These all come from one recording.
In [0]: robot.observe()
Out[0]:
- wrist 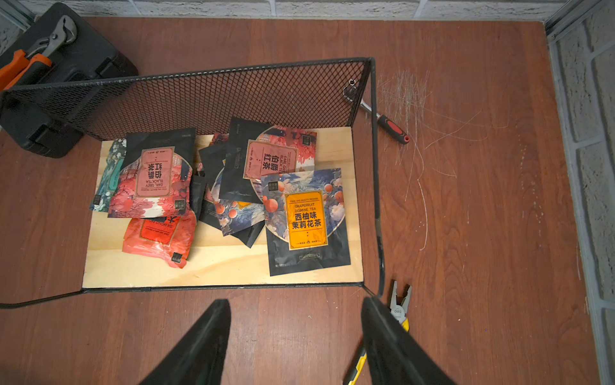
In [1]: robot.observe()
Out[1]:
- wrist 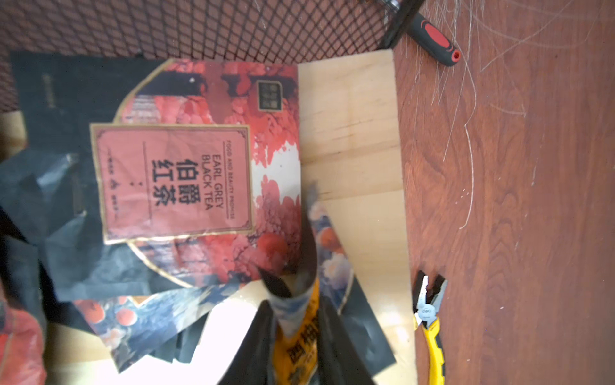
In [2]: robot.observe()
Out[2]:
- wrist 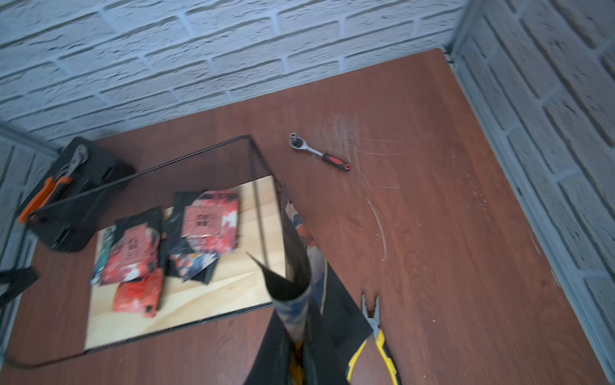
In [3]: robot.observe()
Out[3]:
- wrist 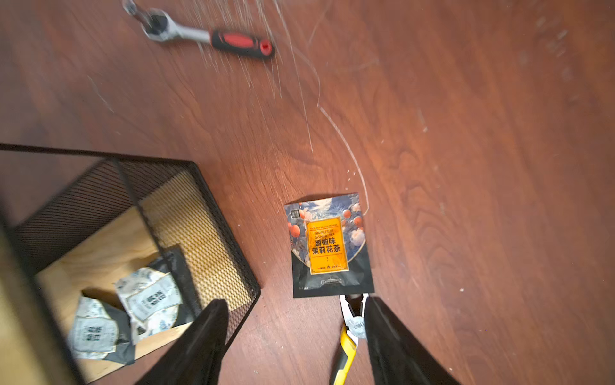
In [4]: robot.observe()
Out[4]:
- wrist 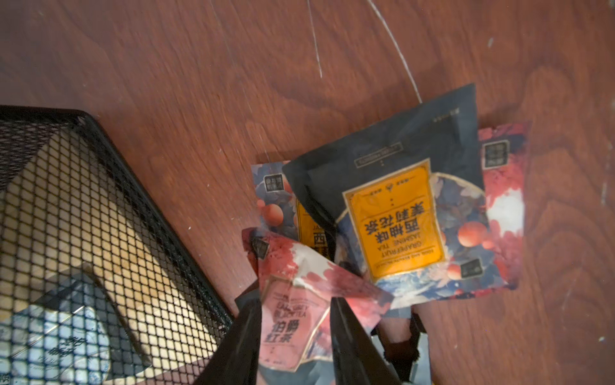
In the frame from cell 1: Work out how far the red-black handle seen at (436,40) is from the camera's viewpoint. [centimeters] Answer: 22.3
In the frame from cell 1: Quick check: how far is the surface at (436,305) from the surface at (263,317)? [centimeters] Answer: 26.4
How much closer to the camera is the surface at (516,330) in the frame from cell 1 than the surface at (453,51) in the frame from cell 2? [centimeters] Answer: 25.5
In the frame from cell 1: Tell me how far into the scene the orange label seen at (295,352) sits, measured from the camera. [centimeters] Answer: 8.1
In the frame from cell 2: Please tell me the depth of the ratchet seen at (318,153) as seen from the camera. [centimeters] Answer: 48.4
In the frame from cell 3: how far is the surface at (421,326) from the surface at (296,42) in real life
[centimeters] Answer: 28.9
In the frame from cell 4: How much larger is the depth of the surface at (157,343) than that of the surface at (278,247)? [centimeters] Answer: 4.5
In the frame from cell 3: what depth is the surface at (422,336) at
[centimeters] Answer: 21.5
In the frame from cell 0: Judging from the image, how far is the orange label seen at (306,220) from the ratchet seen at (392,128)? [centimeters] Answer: 27.4
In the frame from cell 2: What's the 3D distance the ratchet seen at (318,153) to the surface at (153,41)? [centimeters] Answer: 41.7
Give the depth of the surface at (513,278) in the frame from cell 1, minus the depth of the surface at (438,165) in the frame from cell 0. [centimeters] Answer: -12.4
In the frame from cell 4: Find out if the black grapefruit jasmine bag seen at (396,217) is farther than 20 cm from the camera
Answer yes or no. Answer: No.
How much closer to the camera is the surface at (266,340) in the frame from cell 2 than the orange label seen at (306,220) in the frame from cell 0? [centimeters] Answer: 14.5
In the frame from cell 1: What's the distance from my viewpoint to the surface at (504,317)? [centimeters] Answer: 27.5
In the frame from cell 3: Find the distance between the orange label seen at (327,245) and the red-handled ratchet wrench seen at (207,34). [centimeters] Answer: 23.6
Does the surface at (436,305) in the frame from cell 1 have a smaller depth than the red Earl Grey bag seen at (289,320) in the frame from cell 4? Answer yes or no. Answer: No.
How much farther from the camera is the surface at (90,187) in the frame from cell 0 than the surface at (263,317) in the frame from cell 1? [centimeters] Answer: 33.3
